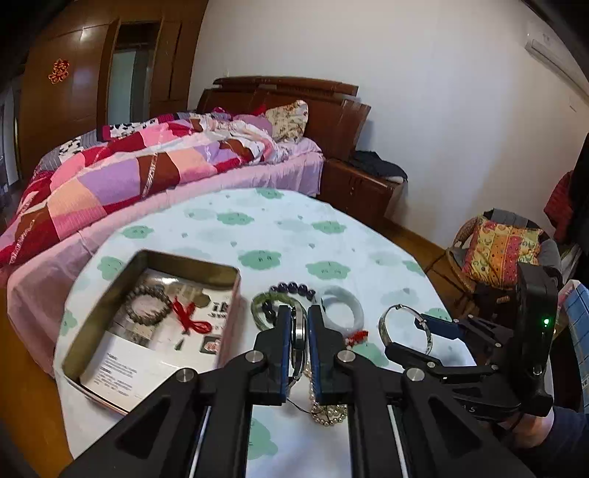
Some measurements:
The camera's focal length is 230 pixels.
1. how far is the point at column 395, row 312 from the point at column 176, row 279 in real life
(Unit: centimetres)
The point at column 176, row 279 and the point at column 395, row 312 sit about 30.7 cm from each other.
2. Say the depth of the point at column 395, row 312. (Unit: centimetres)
The z-distance from the camera to the point at column 395, row 312 is 29.6 cm.
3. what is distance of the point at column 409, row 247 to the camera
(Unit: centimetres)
The camera is separated from the point at column 409, row 247 by 161.8 cm.
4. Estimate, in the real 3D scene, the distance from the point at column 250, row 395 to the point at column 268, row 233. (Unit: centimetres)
The distance separating the point at column 250, row 395 and the point at column 268, row 233 is roughly 34.5 cm.
